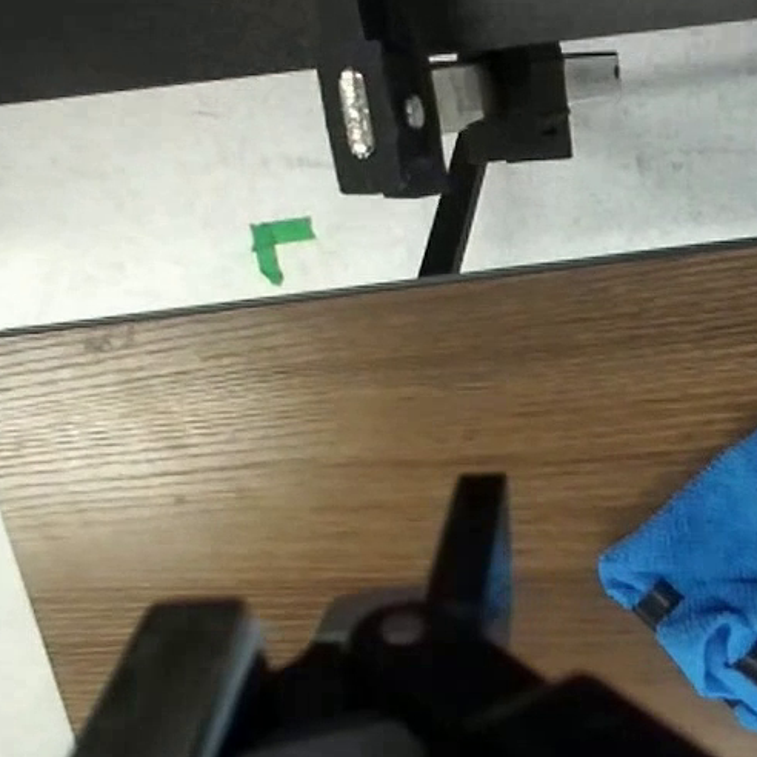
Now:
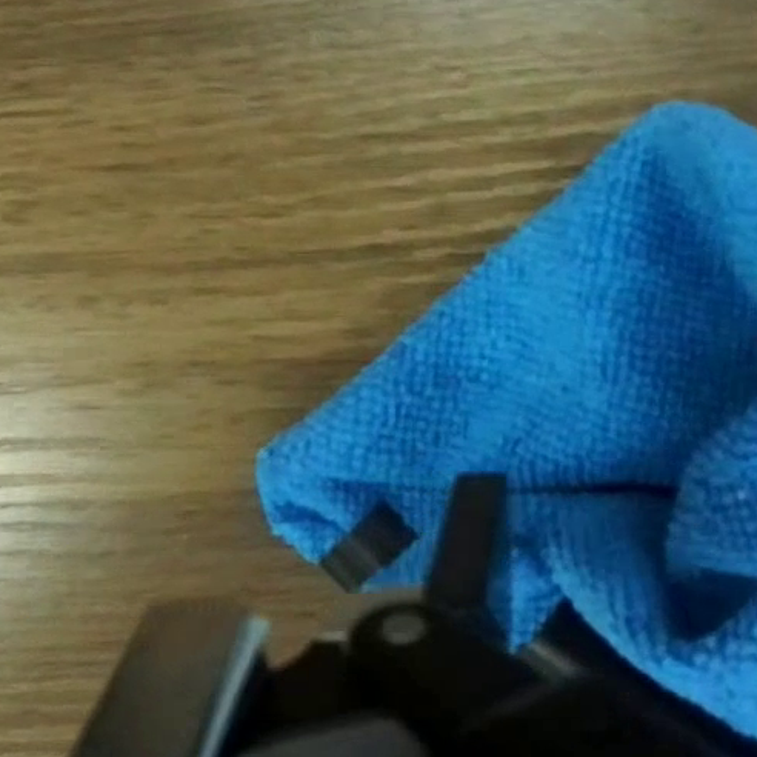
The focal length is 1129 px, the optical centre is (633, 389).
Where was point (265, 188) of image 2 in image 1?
[596, 424]
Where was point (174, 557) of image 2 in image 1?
[551, 603]
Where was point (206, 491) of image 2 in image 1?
[568, 571]
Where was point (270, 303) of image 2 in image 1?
[599, 480]
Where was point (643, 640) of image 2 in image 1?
out of view
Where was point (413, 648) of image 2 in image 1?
on the gripper
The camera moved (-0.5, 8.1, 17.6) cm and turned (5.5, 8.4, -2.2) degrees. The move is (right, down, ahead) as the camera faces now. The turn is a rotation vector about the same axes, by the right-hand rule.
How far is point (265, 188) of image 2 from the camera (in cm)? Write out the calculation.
Same point in image 1: (596, 424)
Lens distortion: small
With the camera's turn undone = (596, 424) rotated by (-5.5, -8.4, 2.2) degrees = (424, 530)
Shift in y = 530 − 188 = 342 px
Pixels from centre = 530 − 389 = 141 px
Depth = (focal length × move down − pixels from centre × move ahead) / shift = (1129 × 8.1 − 141 × 17.6) / 342 = (9144.9 − 2481.6) / 342 = 6663.3 / 342 = 19.5 cm
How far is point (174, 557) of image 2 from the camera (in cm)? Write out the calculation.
Same point in image 1: (551, 603)
Lens distortion: small
With the camera's turn undone = (551, 603) rotated by (-5.5, -8.4, 2.2) degrees = (367, 717)
Shift in x = 367 − 174 = 193 px
Pixels from centre = 367 − 633 = -266 px
Depth = (focal length × move right − pixels from centre × move ahead) / shift = (1129 × (-0.5) − (-266) × 17.6) / 193 = (-564.5 − (-4681.6)) / 193 = 4117.1 / 193 = 21.3 cm
